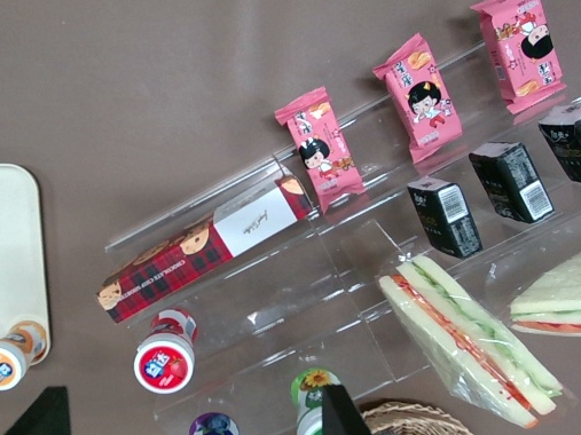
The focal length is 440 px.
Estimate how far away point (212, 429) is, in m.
0.413
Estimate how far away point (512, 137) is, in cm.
47.6
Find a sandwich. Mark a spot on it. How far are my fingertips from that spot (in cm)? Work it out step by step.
Where the fingertips would meet: at (199, 390), depth ≈ 15.5 cm
Sandwich: at (469, 337), depth ≈ 35.1 cm
Forward = object depth − fingertip depth = 35.1 − 15.5 = 19.6 cm
Right of the fingertips ≈ 20.3 cm
Down from the fingertips ≈ 2.6 cm
Total distance = √(forward² + right² + down²) = √(19.6² + 20.3² + 2.6²) = 28.3 cm
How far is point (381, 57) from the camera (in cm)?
50.3
